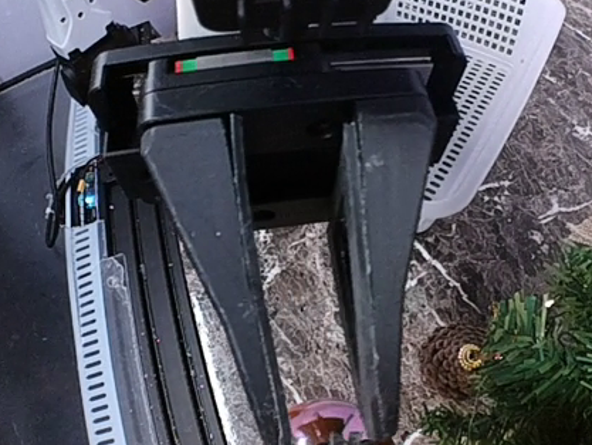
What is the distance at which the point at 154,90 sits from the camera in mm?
110

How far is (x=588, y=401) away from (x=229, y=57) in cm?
20.9

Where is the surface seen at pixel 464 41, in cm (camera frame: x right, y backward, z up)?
(21.0, -55.9, 22.8)

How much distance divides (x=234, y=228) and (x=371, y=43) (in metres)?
0.061

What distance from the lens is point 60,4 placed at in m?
0.394

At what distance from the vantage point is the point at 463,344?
231 mm

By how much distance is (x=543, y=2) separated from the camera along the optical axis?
45.9 centimetres

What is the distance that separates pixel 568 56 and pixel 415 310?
41.2cm

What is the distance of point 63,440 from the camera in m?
0.387

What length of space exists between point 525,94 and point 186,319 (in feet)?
1.205

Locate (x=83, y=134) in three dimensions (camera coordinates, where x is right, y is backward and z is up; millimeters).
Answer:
(-279, -587, 112)

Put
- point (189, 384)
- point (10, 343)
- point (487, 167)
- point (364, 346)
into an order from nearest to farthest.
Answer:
point (364, 346)
point (487, 167)
point (189, 384)
point (10, 343)

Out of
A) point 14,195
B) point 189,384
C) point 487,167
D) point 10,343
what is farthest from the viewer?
point 14,195

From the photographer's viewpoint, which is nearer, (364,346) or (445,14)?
(364,346)

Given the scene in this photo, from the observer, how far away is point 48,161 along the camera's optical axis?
565mm

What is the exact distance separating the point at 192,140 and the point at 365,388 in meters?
0.068

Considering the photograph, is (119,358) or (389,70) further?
(119,358)

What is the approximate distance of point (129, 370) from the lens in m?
0.415

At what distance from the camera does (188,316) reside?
438mm

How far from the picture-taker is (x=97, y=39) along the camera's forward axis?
1.457ft

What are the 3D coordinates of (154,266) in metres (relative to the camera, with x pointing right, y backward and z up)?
(-0.141, -0.469, -0.043)

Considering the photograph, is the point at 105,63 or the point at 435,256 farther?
the point at 435,256

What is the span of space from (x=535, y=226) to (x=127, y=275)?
40.5cm
